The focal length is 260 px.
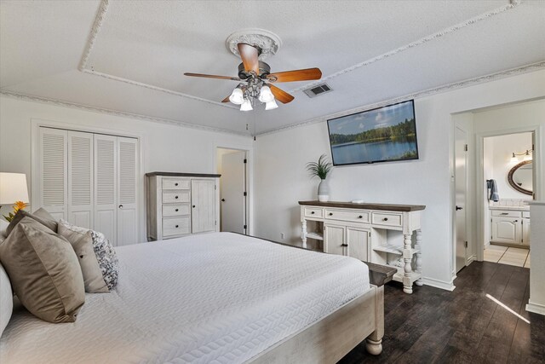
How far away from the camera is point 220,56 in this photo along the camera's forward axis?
270cm

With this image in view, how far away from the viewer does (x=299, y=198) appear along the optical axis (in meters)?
4.73

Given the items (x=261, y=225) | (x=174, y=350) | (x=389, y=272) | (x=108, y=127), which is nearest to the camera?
(x=174, y=350)

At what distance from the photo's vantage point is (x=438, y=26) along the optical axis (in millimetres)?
2227

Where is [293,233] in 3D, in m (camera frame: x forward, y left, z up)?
(4.80, -0.38, -0.93)

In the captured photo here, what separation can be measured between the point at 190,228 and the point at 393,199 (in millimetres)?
3021

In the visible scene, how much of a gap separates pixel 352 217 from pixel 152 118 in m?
3.41

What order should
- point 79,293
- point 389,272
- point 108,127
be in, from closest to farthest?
point 79,293 → point 389,272 → point 108,127

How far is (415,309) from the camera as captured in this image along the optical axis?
2576 mm

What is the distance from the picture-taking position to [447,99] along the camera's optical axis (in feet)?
10.2

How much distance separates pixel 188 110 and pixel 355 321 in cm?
375

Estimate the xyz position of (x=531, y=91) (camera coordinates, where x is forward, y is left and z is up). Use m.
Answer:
(2.59, -2.56, 0.89)

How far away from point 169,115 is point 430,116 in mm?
3749

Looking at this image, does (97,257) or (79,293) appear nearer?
(79,293)

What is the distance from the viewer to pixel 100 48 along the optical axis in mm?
2527

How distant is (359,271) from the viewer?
1.81m

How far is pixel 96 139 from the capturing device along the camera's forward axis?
3.72 metres

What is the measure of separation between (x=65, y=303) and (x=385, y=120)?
357 cm

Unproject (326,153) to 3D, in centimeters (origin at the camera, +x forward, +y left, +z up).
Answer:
(429, -88, 47)

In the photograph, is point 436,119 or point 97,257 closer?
point 97,257

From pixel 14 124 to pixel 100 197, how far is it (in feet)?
4.10

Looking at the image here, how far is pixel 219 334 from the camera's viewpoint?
105cm

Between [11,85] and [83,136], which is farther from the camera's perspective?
[83,136]
